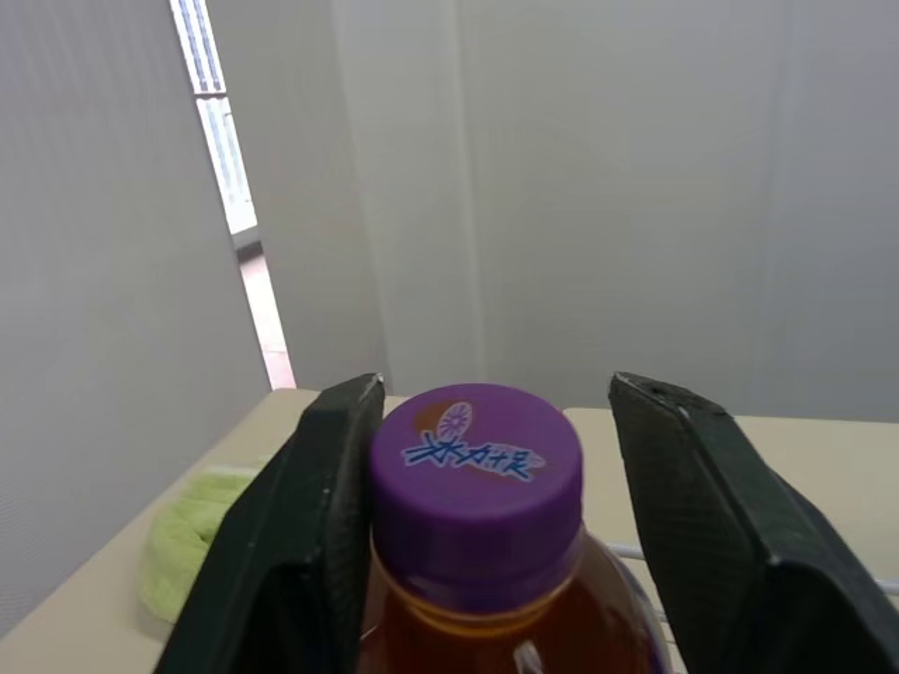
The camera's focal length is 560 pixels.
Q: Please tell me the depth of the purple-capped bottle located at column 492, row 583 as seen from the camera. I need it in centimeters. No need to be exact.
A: About 7 centimeters
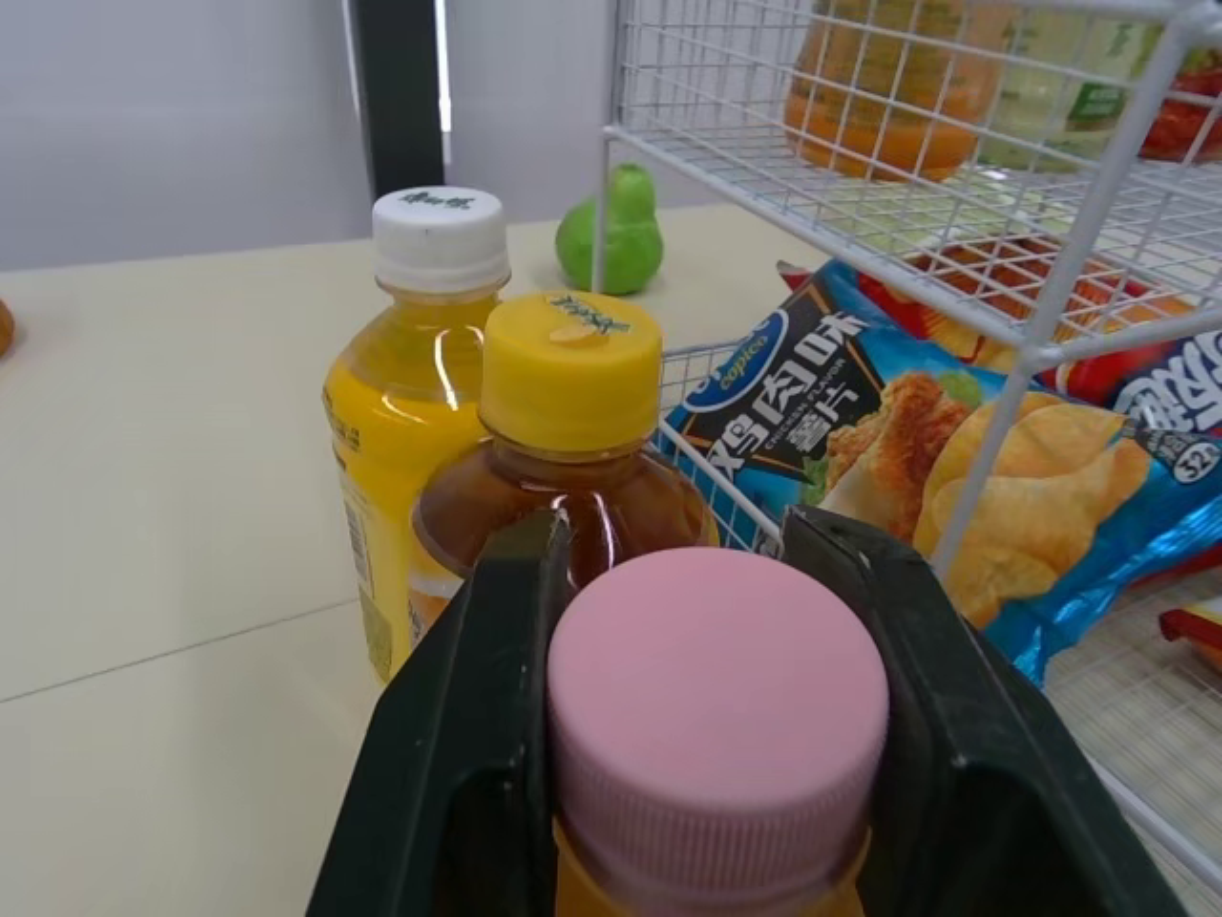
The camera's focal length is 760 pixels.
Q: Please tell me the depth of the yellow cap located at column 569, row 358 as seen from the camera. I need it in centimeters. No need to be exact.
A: About 11 centimeters
